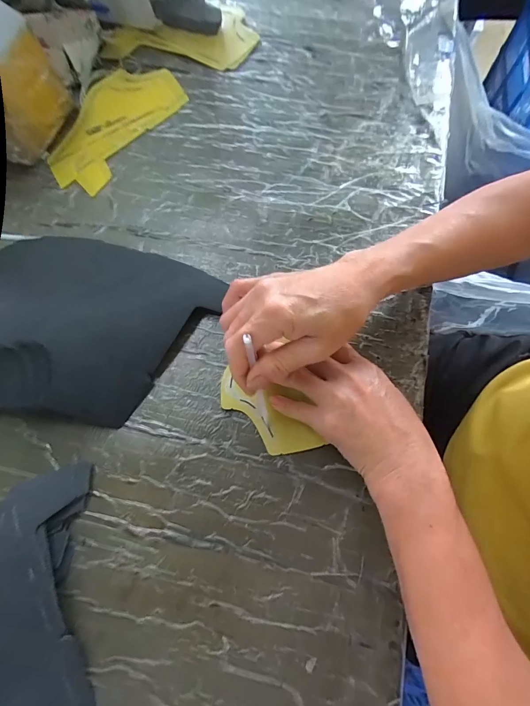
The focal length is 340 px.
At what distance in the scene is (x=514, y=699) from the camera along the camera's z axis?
0.583ft

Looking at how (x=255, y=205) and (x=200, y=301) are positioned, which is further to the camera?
(x=255, y=205)

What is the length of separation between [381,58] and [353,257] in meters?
0.359

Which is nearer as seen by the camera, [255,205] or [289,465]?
[289,465]

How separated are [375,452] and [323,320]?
9.9 centimetres

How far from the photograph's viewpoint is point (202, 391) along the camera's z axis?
320 mm

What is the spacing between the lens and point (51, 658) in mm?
244

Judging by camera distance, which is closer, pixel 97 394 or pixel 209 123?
pixel 97 394

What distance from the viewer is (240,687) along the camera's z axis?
0.246 metres

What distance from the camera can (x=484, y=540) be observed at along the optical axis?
0.271 meters

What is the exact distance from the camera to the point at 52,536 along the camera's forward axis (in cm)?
27.8

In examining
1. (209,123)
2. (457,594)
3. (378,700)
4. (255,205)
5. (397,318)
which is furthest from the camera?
(209,123)

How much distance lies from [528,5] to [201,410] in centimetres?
109.0

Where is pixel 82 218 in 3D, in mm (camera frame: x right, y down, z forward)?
(-207, -152, 385)

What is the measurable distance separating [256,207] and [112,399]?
250mm

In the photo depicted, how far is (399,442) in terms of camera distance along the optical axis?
0.771ft

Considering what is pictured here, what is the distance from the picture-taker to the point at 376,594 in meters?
0.259

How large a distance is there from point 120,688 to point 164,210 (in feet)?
1.405

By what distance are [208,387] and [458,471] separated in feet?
0.796

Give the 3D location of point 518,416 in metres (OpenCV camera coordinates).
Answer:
(0.227, 0.057, 0.303)

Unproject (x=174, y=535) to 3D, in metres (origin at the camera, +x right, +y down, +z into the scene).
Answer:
(-0.075, 0.152, 0.282)

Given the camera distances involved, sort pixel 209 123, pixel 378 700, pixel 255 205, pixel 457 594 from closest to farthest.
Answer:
pixel 457 594, pixel 378 700, pixel 255 205, pixel 209 123

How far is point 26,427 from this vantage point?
1.034 feet
